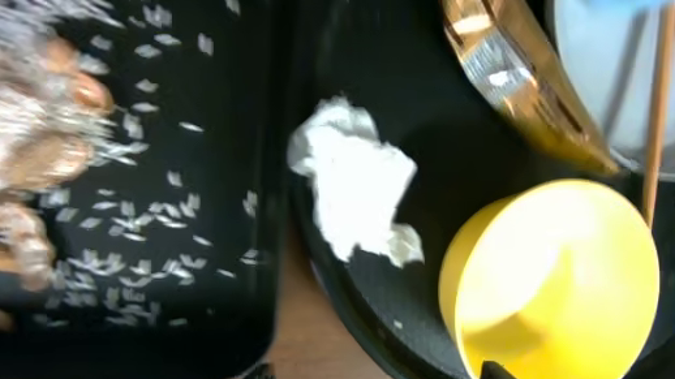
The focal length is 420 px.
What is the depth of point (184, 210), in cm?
19.9
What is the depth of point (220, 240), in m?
0.206
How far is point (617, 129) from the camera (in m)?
0.256
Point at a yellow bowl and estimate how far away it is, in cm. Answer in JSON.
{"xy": [550, 300], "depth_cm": 26.1}
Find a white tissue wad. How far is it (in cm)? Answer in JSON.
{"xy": [356, 184], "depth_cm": 18.3}
